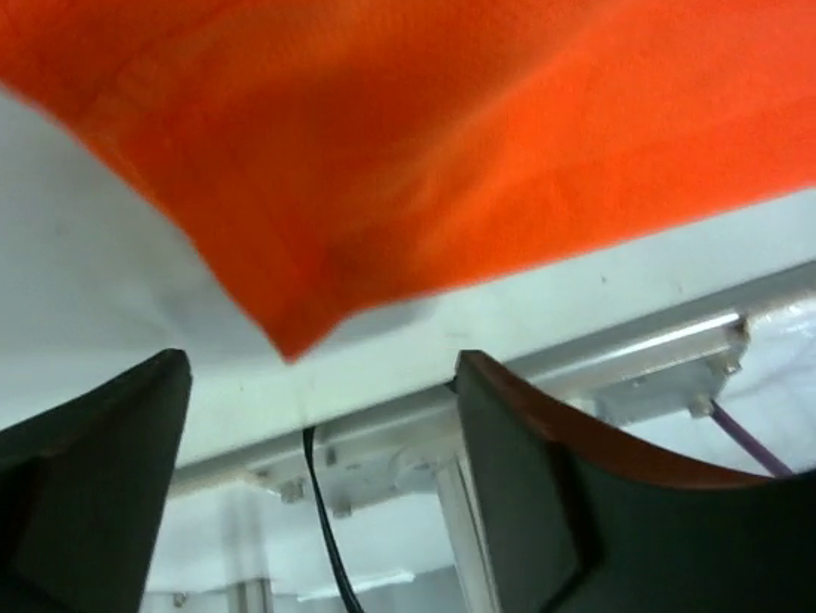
To reach the orange cloth at x=372, y=118, the hand has to go right.
